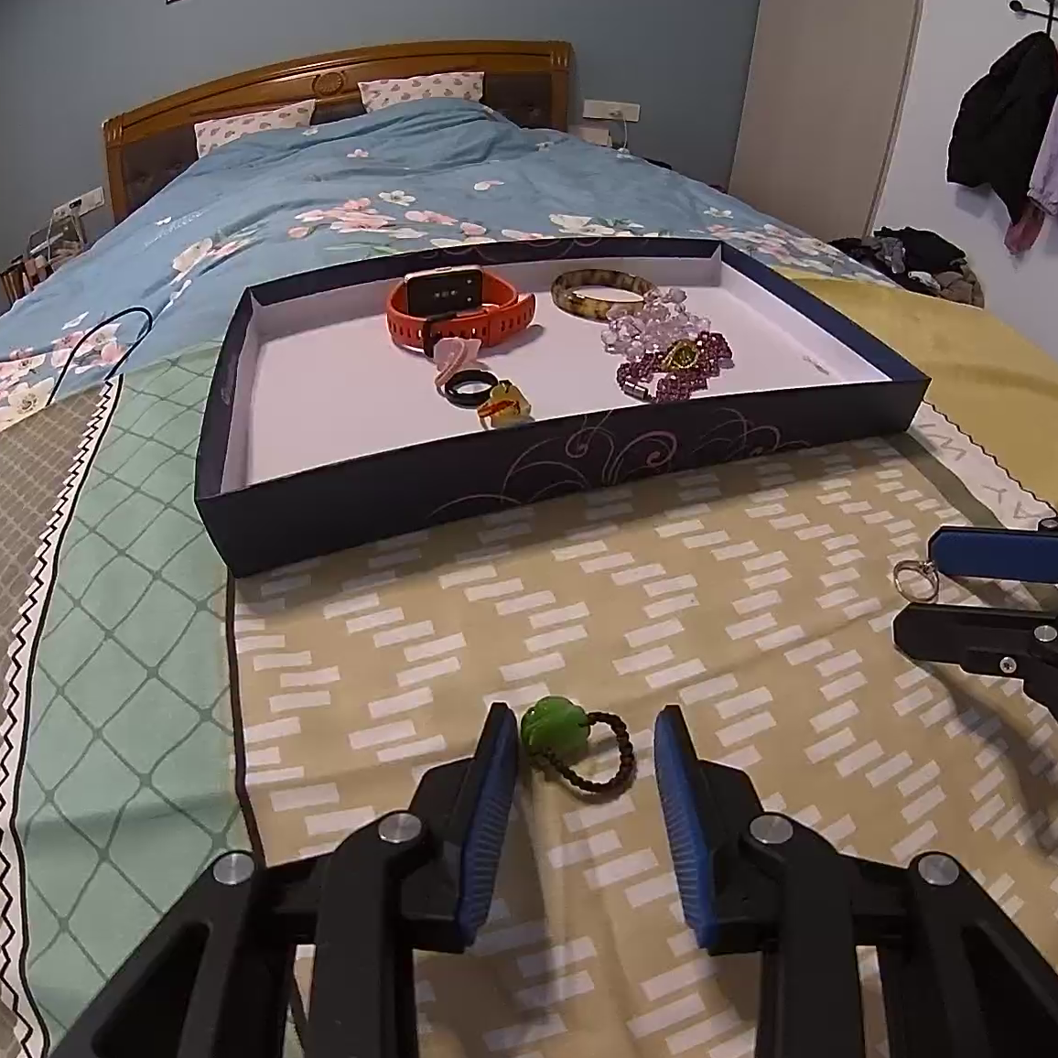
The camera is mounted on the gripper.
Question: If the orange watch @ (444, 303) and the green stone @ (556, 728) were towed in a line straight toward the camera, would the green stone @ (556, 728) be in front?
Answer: Yes

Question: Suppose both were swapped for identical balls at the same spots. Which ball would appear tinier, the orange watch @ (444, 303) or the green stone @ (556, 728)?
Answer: The orange watch

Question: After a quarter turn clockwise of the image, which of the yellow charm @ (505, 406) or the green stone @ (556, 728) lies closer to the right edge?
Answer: The yellow charm

